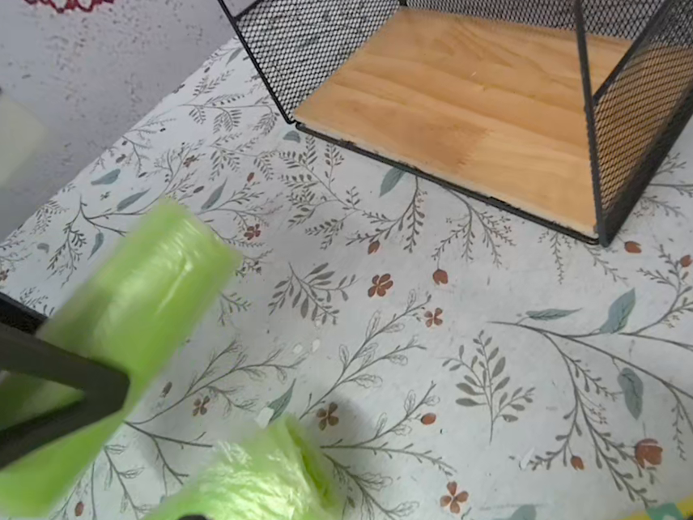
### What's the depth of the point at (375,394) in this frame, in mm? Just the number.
301

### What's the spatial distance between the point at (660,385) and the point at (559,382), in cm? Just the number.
4.7

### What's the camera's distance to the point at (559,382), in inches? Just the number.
10.1

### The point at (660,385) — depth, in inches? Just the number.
9.2

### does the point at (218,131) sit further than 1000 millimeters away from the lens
no

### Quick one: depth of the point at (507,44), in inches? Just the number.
16.2

